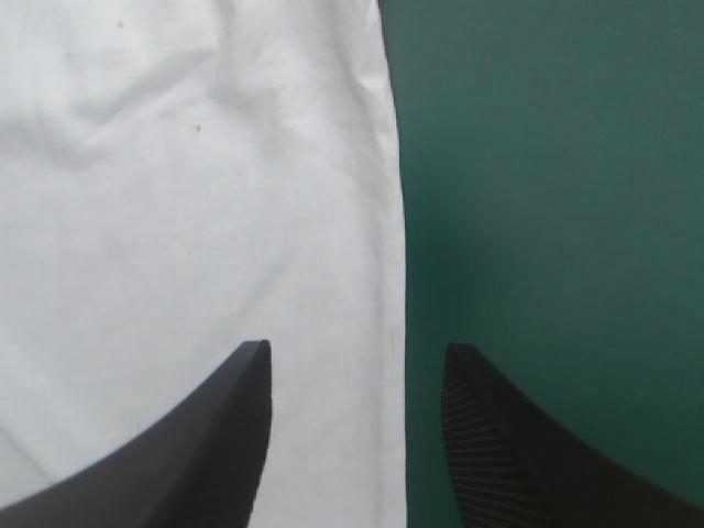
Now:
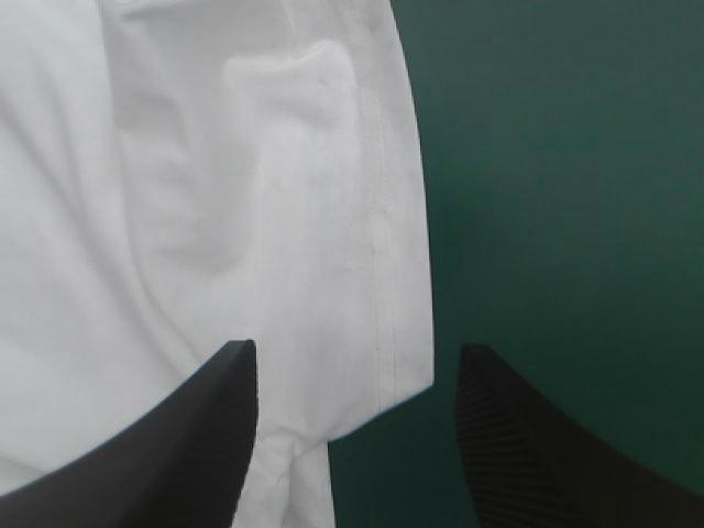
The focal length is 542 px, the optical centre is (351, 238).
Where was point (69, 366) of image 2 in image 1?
out of view
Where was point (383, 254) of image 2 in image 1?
hidden
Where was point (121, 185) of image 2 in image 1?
hidden
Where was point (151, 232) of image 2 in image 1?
hidden
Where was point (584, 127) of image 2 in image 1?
[674, 370]
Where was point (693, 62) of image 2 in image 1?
out of view
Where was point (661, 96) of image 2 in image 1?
out of view
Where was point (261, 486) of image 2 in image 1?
out of view
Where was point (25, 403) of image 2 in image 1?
out of view
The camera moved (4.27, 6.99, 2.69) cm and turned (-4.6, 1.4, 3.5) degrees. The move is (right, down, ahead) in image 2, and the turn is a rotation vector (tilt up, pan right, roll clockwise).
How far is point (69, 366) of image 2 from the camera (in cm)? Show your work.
In image 1: out of view, so can't triangulate
Depth ≈ 23.4 cm
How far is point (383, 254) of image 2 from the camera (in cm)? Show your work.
In image 1: hidden, so can't triangulate
Depth ≈ 21.9 cm
